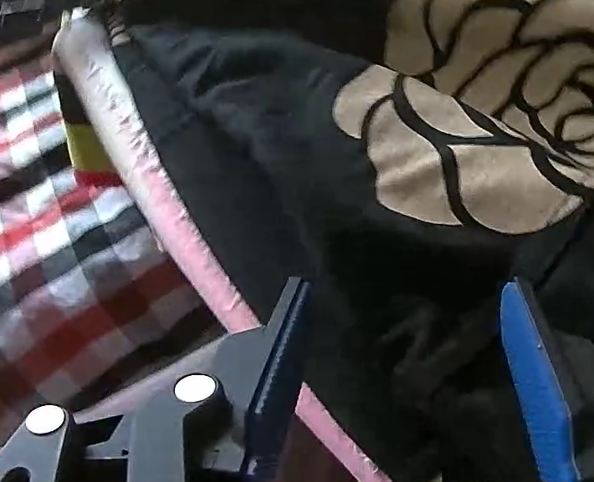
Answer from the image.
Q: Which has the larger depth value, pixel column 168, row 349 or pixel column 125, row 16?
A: pixel column 168, row 349
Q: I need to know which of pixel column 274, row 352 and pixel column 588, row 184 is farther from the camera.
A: pixel column 588, row 184
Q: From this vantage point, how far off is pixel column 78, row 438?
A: roughly 7.5 cm
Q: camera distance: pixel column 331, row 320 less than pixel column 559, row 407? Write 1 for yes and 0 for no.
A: 0
